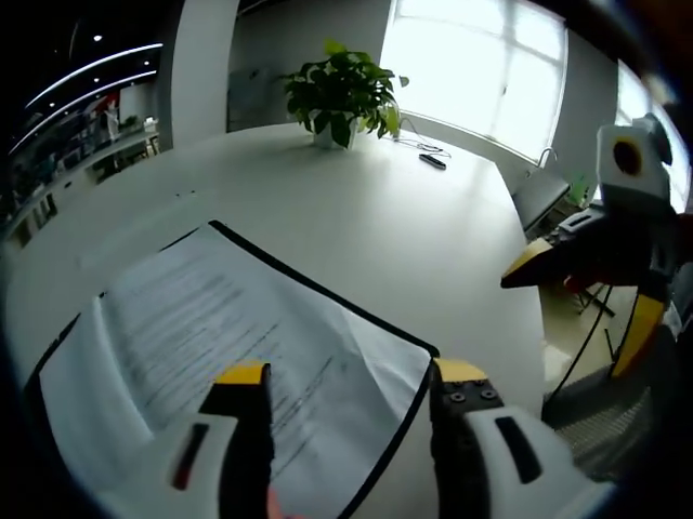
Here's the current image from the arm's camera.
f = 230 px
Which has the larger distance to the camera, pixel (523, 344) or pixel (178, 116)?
Pixel (178, 116) is deeper.

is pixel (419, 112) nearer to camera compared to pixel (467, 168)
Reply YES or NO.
NO

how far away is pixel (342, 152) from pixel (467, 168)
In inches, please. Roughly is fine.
They're about 21 inches apart.

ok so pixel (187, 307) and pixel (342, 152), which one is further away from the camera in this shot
I'd go with pixel (342, 152).

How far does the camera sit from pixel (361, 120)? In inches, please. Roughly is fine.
Approximately 25 inches.

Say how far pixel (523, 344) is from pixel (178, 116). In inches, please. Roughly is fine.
115 inches or so.

